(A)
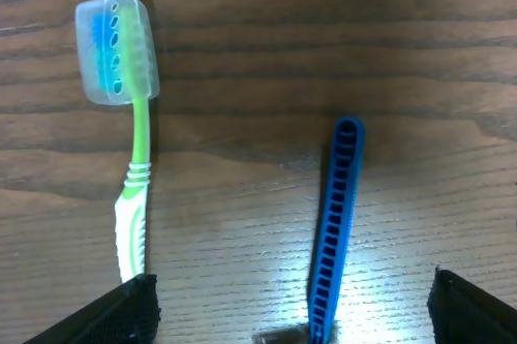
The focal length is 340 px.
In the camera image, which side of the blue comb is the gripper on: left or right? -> left
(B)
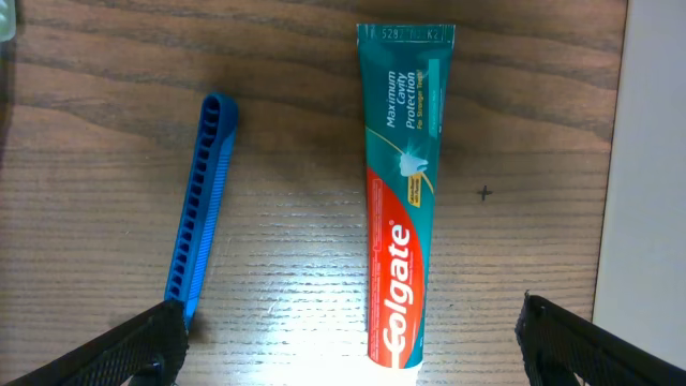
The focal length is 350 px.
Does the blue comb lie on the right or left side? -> left
